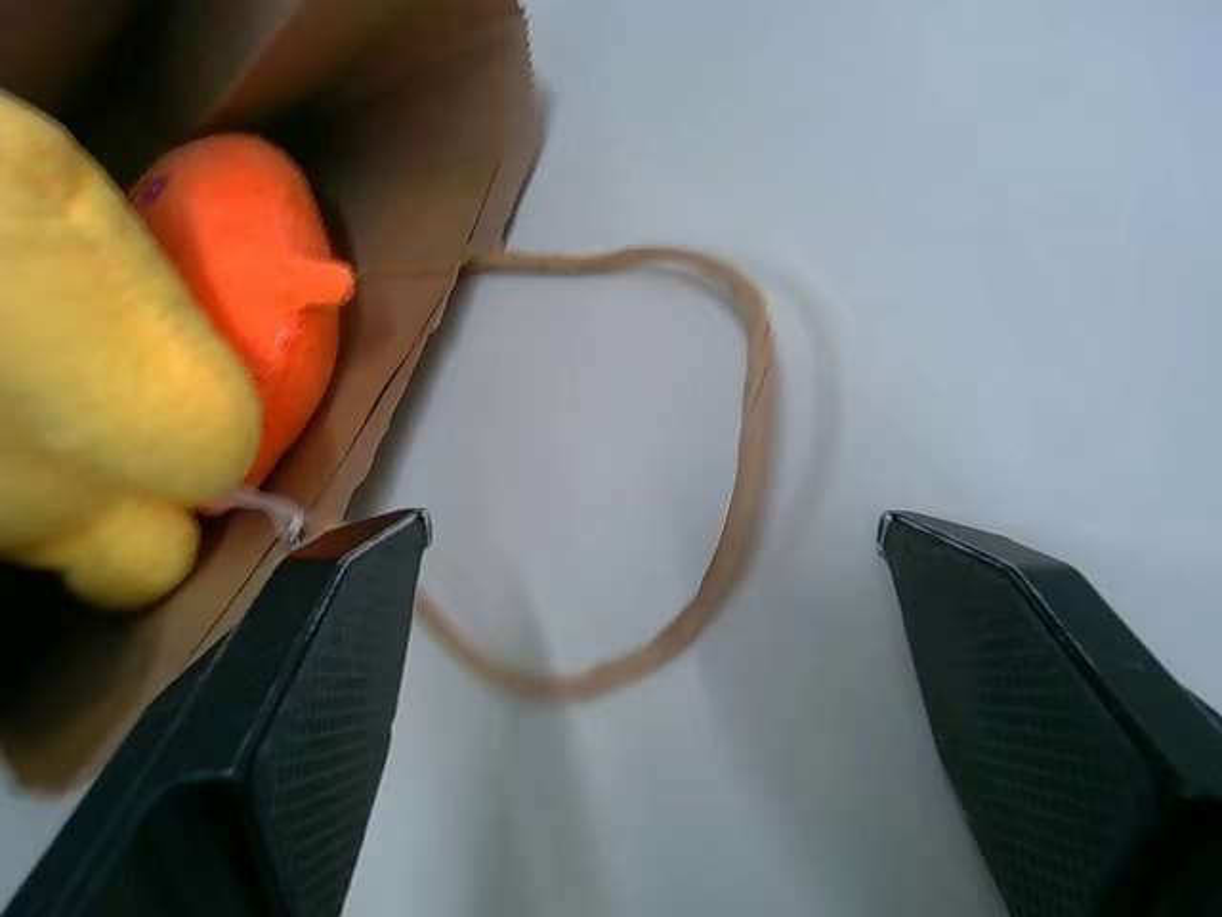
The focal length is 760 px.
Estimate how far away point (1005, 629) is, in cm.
7.2
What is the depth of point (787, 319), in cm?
13.3
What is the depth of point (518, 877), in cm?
11.5
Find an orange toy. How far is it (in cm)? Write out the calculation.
Pixel: (258, 287)
Edges: (205, 141), (312, 417)
Size in the image = √((312 − 205)² + (417 − 141)²) = 296 px
True size ≈ 6.7 cm
Depth = focal length × true size ÷ size in the image = 760 × 6.7 ÷ 296 = 17.2 cm
